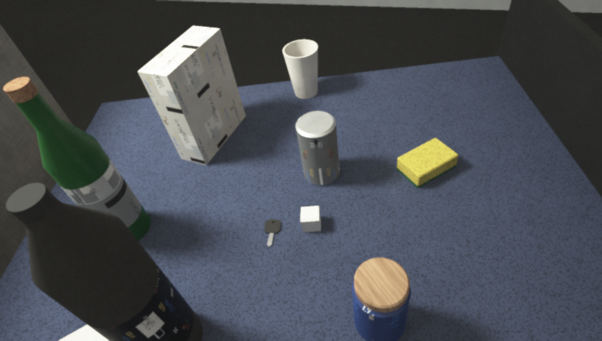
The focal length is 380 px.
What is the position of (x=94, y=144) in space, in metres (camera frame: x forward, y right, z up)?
(0.537, -0.292, 0.037)

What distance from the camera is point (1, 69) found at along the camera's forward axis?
2.685ft

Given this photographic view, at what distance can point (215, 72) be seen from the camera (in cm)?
72.0

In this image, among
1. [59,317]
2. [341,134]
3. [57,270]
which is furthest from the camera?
[341,134]

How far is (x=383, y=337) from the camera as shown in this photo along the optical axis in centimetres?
45.9

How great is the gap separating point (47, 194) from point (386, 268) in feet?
1.116

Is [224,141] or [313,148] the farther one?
[224,141]

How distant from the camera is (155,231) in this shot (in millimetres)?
660

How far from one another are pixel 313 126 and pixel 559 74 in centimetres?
44.9

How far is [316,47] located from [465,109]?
33.1 cm

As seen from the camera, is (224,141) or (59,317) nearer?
(59,317)

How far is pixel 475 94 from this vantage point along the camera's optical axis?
804 mm

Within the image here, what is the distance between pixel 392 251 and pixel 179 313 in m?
0.312

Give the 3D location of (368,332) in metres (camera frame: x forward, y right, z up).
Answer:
(0.461, 0.082, -0.197)

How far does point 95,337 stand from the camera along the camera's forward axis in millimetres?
499

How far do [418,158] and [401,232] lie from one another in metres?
0.141

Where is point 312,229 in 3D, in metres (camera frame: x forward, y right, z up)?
(0.613, 0.019, -0.096)

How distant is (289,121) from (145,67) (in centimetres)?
30.6

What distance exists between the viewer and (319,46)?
108.46 inches

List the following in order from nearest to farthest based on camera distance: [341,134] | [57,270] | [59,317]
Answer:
[57,270] < [59,317] < [341,134]

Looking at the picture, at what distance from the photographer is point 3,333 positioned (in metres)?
0.564

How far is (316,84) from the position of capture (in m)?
0.857

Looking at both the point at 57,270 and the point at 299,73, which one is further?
the point at 299,73
